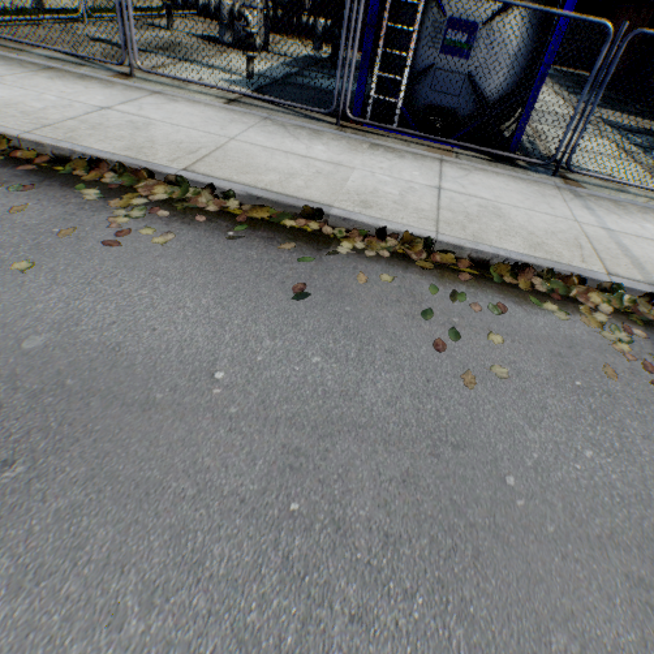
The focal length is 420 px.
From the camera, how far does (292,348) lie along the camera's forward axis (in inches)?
122

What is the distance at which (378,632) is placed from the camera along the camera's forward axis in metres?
1.91

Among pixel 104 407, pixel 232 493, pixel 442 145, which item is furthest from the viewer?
pixel 442 145

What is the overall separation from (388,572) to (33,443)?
1938 millimetres

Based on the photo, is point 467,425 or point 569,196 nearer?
point 467,425

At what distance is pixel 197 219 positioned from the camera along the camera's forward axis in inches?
168

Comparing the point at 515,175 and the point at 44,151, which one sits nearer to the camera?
the point at 44,151

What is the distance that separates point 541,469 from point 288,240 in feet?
9.77

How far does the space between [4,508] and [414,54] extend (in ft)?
23.9

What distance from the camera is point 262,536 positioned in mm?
2148

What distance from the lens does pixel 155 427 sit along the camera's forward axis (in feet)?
8.24

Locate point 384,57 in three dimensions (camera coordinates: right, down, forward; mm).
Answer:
(909, -4202, 6104)

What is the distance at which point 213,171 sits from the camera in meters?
4.78

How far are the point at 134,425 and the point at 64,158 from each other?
3.89 metres

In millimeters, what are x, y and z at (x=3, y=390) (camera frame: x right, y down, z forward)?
(-1848, 346, 2584)

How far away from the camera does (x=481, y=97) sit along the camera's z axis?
20.0 ft

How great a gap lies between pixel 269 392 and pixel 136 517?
962 mm

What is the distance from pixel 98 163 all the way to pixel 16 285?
214 centimetres

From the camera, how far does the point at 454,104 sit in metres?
6.26

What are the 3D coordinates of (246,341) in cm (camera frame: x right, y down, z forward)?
(-57, 9, 310)

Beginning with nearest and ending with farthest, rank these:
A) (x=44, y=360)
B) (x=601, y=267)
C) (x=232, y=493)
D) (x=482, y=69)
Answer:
(x=232, y=493) → (x=44, y=360) → (x=601, y=267) → (x=482, y=69)

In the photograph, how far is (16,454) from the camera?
2.32 metres

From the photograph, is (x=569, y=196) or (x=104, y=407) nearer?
(x=104, y=407)
